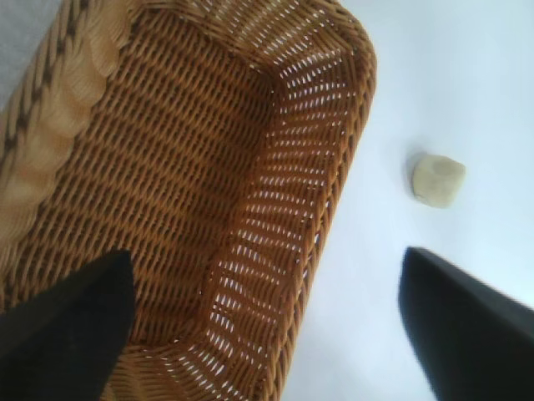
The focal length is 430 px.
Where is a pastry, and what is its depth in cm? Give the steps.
Position in the image: (438, 178)
Edges: (425, 203), (447, 157)
Span in pixels = √((447 − 425)² + (203 − 157)²) = 51 px
Real span ≈ 5.9 cm
Depth = focal length × real span / span in pixels = 430 × 5.9 / 51 = 49.7 cm
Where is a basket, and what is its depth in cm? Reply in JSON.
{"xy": [346, 150], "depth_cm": 29.2}
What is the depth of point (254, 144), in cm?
34.4
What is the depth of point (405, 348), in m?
0.48
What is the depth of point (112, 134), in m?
0.28
